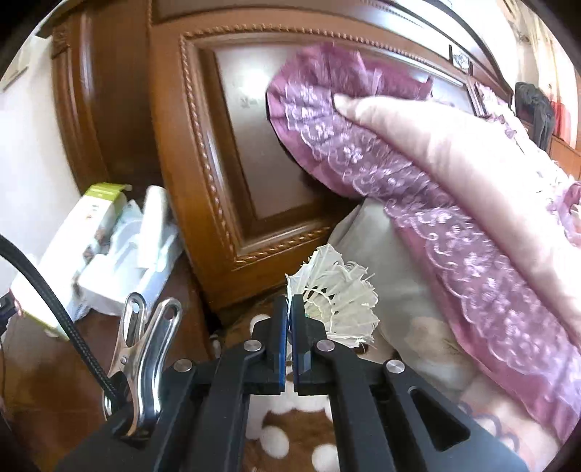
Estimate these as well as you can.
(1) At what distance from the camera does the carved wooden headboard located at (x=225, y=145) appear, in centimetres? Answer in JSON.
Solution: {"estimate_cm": 18.9}
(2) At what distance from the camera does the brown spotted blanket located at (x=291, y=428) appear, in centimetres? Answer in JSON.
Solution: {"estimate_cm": 13.7}
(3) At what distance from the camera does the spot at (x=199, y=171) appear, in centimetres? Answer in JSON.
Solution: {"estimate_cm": 18.4}
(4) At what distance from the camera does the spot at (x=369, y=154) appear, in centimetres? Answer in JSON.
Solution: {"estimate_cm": 17.9}
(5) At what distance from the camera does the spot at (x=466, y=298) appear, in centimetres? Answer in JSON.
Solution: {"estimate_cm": 10.6}
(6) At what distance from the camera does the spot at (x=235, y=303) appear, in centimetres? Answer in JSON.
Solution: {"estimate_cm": 21.9}
